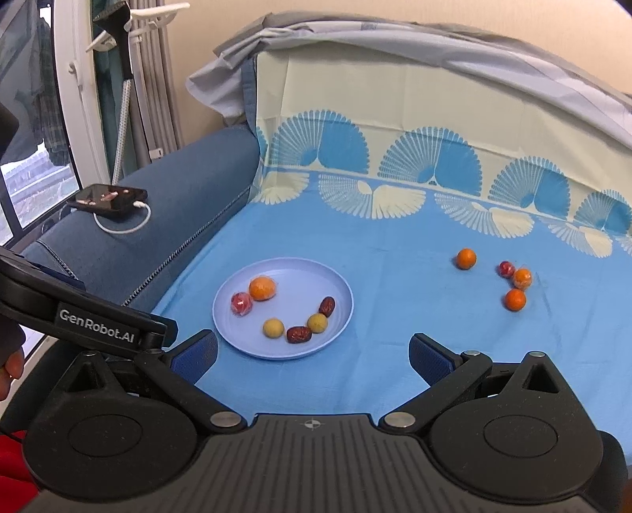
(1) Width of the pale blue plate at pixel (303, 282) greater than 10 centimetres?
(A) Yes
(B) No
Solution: (A)
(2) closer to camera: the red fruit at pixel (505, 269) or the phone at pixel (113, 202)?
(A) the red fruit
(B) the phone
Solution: (B)
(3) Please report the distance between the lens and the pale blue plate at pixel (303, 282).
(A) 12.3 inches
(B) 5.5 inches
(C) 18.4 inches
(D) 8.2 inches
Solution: (C)
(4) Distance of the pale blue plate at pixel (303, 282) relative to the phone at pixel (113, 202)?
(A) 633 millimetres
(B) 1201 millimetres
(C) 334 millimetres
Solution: (C)
